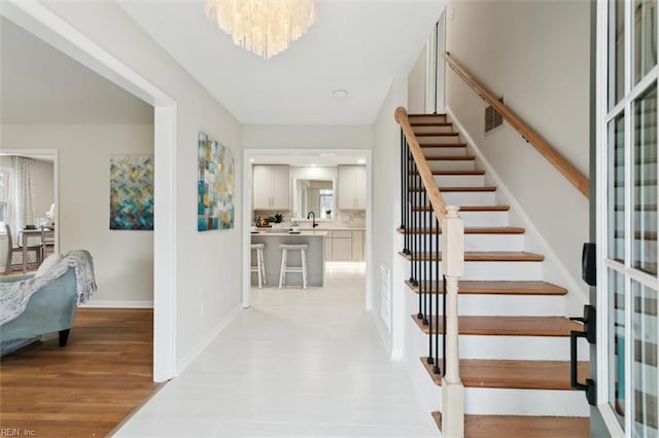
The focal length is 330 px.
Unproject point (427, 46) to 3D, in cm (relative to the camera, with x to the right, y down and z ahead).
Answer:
(175, -308, 586)

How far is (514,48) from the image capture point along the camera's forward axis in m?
2.70

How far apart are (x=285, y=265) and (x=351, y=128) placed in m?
2.57

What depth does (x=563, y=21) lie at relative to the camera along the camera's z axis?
2.04 m

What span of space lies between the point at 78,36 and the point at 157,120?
85 centimetres

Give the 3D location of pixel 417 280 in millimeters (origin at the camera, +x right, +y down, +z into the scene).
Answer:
(627, 437, 2340)

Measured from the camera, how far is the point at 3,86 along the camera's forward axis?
10.0 ft

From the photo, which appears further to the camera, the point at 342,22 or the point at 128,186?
the point at 128,186

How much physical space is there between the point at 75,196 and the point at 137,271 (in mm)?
1292

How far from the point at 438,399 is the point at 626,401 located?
118 cm

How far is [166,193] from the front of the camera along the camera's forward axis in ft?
7.79

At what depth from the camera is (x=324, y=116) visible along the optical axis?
12.8ft

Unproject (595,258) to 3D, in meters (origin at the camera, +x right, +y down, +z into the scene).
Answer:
(0.66, 0.10, 0.81)

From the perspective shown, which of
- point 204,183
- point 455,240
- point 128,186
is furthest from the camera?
point 128,186

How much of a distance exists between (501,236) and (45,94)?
4442 mm

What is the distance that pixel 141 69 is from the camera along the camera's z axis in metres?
2.06

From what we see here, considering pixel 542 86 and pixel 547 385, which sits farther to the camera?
pixel 542 86

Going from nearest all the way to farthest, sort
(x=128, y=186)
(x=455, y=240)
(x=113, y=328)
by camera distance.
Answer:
(x=455, y=240) < (x=113, y=328) < (x=128, y=186)

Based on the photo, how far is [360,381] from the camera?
2.33 m

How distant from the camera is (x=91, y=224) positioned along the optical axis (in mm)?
4383

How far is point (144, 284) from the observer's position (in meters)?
4.37

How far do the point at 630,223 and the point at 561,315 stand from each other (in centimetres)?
162
